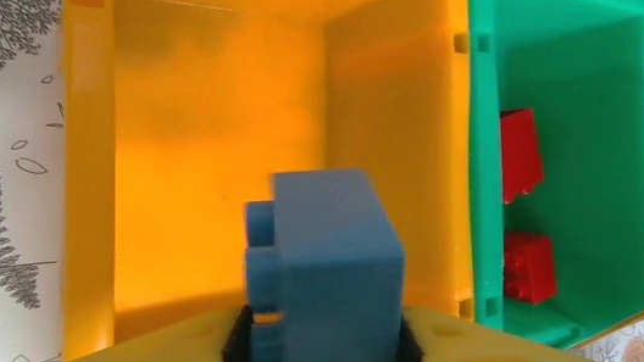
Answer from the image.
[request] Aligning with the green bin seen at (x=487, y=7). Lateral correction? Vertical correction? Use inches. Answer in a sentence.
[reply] In its own frame, the gripper should go toward the green bin seen at (x=487, y=7) by 2.2 inches right and 1.8 inches up.
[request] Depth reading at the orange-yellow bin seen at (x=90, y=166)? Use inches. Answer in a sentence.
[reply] The picture puts the orange-yellow bin seen at (x=90, y=166) at a depth of 4.0 inches.
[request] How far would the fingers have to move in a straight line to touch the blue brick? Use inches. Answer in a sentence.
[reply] The straight-line distance between the gripper tips and the blue brick is 0.9 inches.
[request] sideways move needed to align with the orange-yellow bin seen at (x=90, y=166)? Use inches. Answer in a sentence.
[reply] The off-center distance of the orange-yellow bin seen at (x=90, y=166) from the gripper centerline is 2.0 inches left.
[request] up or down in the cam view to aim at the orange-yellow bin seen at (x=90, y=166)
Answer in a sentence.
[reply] Per the wrist feed, pointing the jaws at the orange-yellow bin seen at (x=90, y=166) needs a move up.
